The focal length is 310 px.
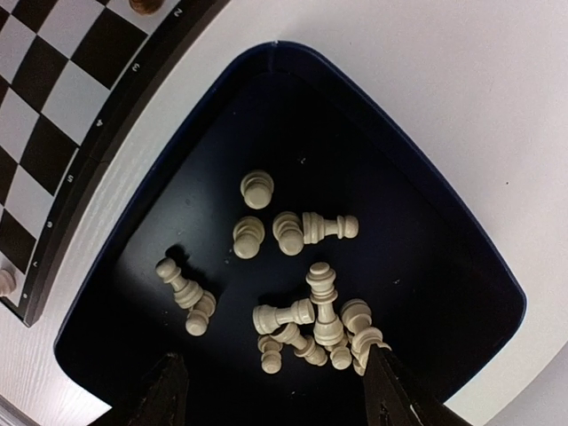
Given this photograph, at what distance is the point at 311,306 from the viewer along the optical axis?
0.158 metres

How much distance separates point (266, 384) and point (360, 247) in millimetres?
116

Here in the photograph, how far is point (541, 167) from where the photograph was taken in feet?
0.517

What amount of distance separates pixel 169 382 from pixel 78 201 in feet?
0.357

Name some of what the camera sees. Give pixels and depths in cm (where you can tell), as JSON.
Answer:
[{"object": "board", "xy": [53, 98], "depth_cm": 11.9}, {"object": "dark blue tray", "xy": [417, 169]}]

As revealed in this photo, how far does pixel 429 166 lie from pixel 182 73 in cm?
11.9

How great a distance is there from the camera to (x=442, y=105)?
5.71 inches

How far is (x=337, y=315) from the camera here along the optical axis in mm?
173

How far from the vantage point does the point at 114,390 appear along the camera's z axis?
126 mm

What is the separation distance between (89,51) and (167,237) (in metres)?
0.106

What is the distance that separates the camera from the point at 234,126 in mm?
142

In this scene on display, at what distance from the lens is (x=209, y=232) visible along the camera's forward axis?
0.157 meters

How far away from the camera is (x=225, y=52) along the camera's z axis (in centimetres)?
13.4

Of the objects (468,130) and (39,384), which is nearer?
(468,130)

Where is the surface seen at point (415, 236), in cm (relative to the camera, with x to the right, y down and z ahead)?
(7.9, 1.3, 16.3)

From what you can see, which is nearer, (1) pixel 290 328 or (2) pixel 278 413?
(1) pixel 290 328

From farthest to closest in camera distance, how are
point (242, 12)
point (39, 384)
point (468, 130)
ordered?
point (39, 384) > point (468, 130) > point (242, 12)

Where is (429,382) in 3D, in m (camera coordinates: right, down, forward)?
(0.090, 0.101, 0.147)
